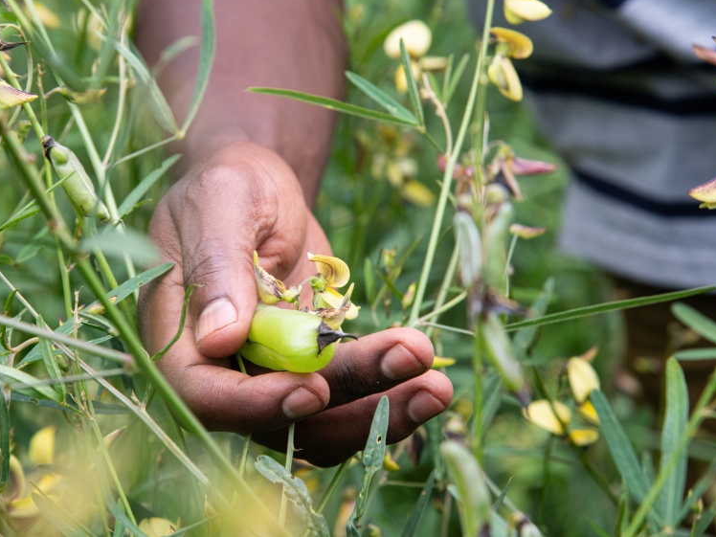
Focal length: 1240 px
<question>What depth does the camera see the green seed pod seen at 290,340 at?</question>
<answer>About 43.3 centimetres.</answer>
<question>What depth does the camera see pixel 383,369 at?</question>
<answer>About 43.2 centimetres.</answer>
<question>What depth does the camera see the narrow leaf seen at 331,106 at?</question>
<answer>About 47.9 centimetres.</answer>
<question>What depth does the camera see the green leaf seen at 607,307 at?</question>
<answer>About 42.0 centimetres.</answer>
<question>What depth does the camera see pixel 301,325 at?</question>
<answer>About 43.1 centimetres.</answer>
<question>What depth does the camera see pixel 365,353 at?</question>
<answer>About 43.5 centimetres.</answer>
